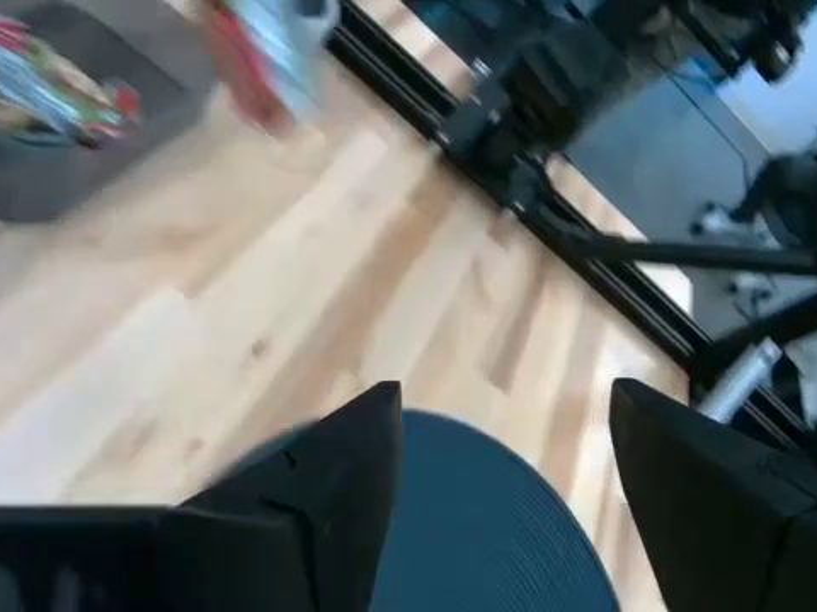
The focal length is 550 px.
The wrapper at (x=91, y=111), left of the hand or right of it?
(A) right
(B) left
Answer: B
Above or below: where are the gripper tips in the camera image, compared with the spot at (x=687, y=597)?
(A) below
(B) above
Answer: B
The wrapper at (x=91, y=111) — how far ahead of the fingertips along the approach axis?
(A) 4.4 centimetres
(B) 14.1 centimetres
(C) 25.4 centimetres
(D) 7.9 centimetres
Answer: C
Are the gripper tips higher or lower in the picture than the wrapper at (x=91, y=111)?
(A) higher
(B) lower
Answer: B
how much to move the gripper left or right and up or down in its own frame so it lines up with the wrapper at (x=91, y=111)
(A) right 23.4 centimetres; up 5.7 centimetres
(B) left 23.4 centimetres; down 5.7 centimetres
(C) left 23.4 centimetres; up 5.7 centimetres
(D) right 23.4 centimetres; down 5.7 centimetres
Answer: C
